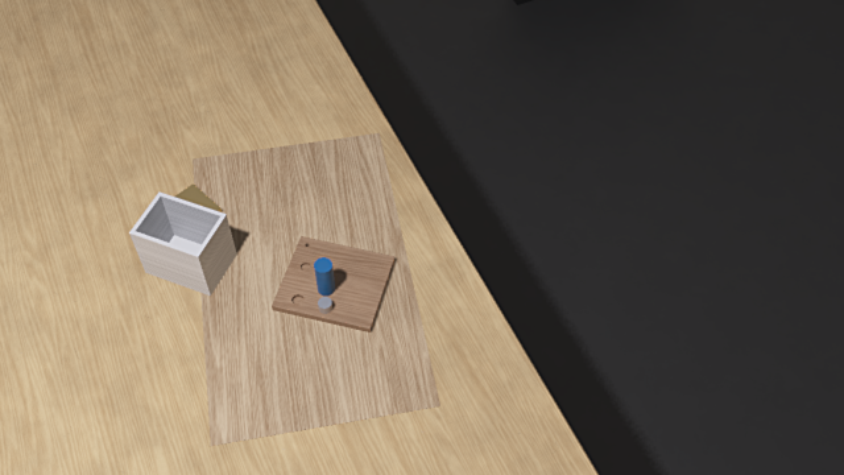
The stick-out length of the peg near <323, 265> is 0.052m.
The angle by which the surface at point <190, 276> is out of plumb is 0 deg.
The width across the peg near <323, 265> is 0.022m.
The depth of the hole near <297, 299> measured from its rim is 0.006m.
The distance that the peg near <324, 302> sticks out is 0.012m.
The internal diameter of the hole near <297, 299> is 0.015m.
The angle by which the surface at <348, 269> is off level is 0 deg.
